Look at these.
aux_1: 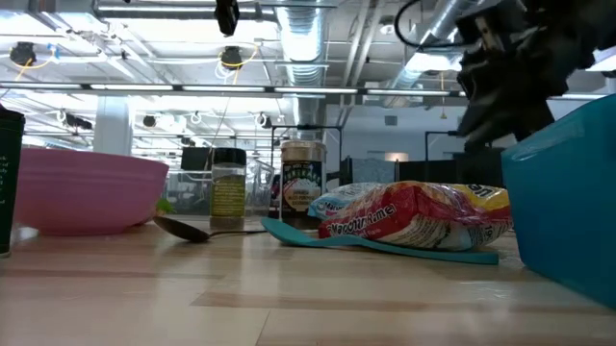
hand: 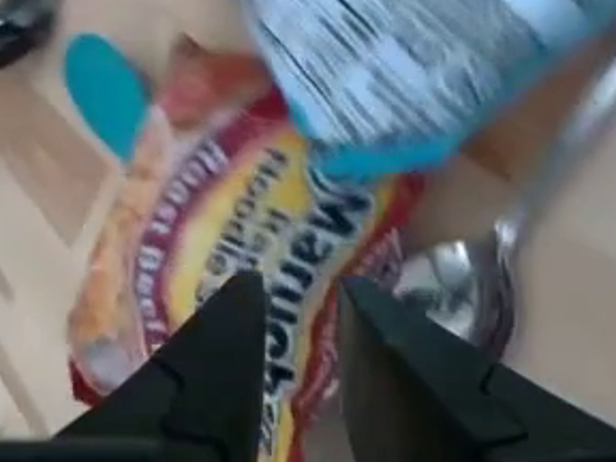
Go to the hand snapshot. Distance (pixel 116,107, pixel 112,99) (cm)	0.4
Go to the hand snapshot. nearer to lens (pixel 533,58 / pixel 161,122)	pixel 533,58
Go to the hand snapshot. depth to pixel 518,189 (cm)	19.3
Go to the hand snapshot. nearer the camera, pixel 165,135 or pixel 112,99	pixel 165,135
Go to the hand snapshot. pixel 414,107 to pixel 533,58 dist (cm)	2.7
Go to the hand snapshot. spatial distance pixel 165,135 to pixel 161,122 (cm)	0.6
